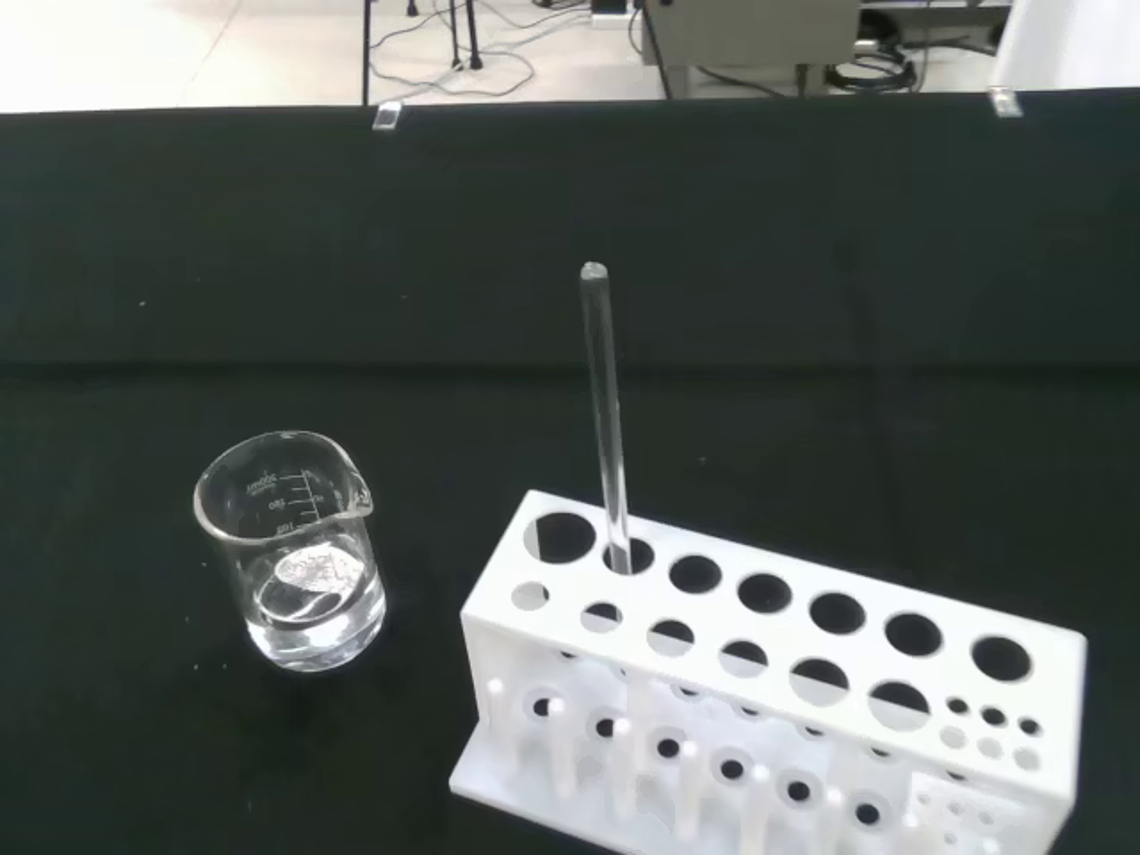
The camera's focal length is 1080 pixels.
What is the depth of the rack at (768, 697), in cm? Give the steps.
Real span ≈ 22.7 cm
Opposite edges: (466, 642), (1072, 801)
Span in pixels = √((1072 − 466)² + (801 − 642)²) = 627 px
Distance = focal length × real span ÷ span in pixels = 1080 × 22.7 ÷ 627 = 39.1 cm
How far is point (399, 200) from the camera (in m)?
0.812
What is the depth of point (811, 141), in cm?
84.7
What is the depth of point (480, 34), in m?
2.711
